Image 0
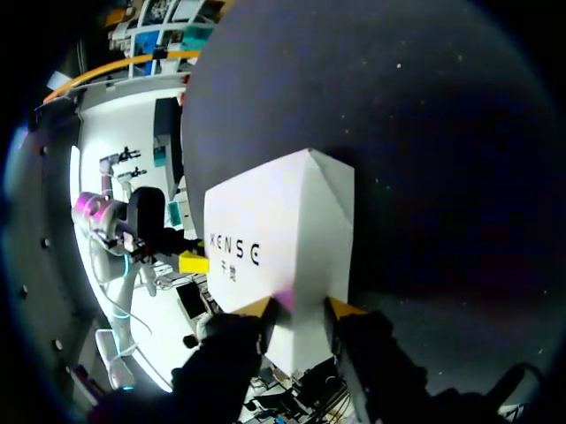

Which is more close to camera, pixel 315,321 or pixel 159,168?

Pixel 315,321.

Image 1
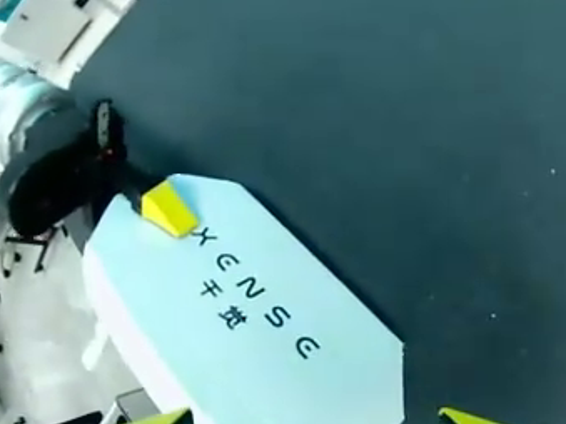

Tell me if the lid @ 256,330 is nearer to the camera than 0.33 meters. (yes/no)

Yes.

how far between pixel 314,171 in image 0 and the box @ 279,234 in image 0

0.039 meters.

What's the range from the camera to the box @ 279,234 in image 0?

0.102 meters.

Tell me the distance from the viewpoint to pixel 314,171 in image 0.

0.092 meters.

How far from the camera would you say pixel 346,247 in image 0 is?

0.113 meters.

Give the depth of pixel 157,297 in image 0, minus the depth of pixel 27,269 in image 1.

0.490 meters.

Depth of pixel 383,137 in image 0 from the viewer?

0.096 meters.

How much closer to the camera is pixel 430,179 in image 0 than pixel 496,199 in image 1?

0.180 meters.

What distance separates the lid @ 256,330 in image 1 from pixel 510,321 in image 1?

0.208 meters.

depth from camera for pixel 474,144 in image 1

0.279 meters.

